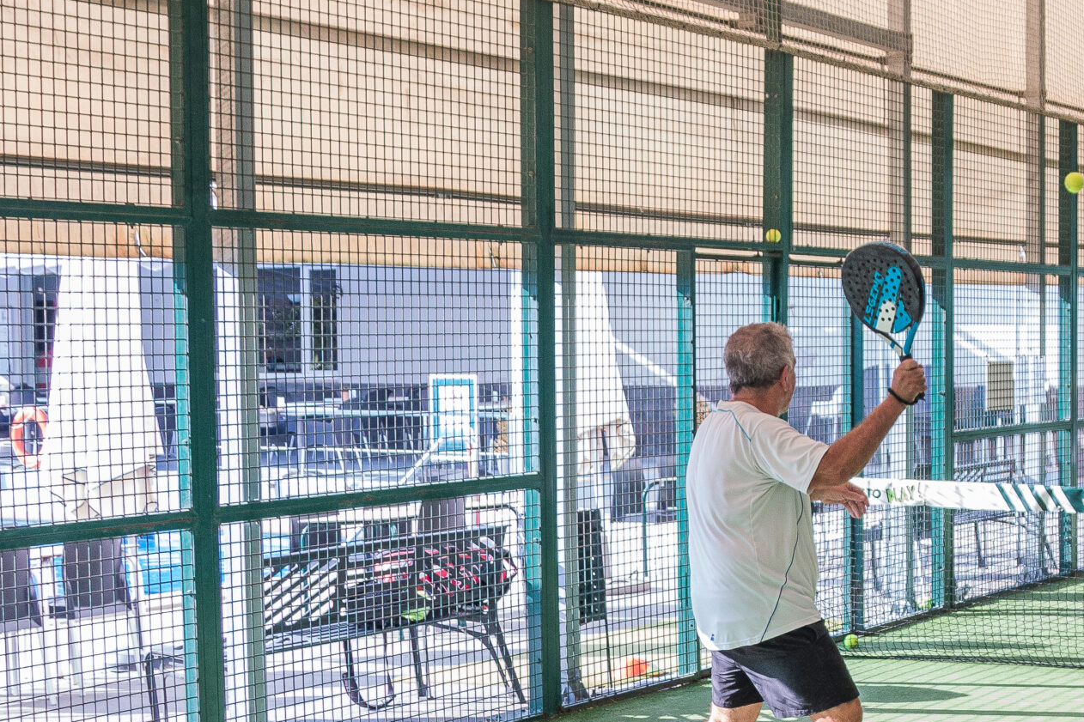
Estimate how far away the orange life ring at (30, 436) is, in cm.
623.4
